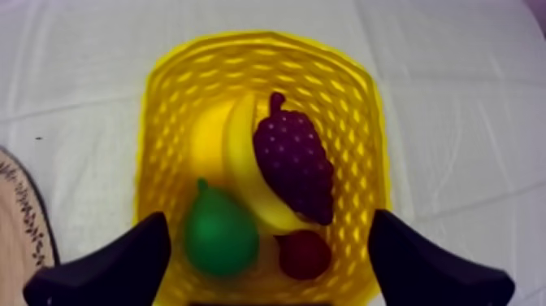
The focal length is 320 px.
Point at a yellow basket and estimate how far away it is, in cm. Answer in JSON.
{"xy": [260, 45], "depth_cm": 24.6}
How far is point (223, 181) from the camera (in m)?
0.296
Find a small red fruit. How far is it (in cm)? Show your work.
Position in the image: (305, 255)
Edge pixels: (278, 258), (330, 251)
Apparent size = sqrt((330 - 278)^2 + (258 - 251)^2) = 52 px
Real size ≈ 4.6 cm
Depth = focal length * real size / apparent size = 320 * 4.6 / 52 = 28.3 cm
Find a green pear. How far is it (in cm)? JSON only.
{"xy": [220, 237], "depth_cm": 23.4}
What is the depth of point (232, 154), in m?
0.279
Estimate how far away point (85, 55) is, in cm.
31.2
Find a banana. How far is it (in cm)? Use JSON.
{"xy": [240, 163], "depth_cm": 27.7}
